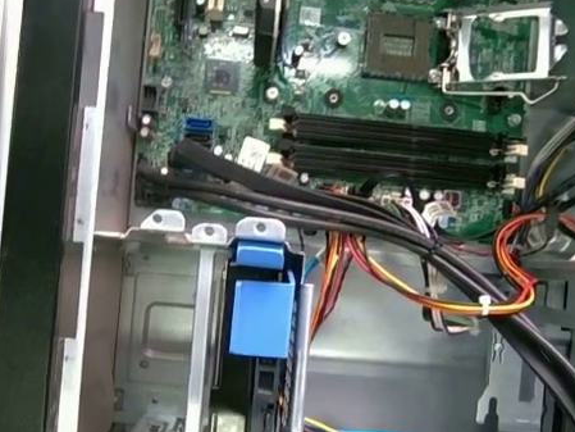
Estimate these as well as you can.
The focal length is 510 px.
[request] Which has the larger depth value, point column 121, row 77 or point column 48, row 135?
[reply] Point column 121, row 77
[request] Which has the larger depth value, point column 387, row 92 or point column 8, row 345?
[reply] Point column 387, row 92
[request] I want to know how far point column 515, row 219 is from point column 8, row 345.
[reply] 27.3cm
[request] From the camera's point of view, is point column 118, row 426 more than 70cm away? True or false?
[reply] False
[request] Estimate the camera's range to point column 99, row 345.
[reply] 27.1cm
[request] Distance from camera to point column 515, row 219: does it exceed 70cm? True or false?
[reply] False
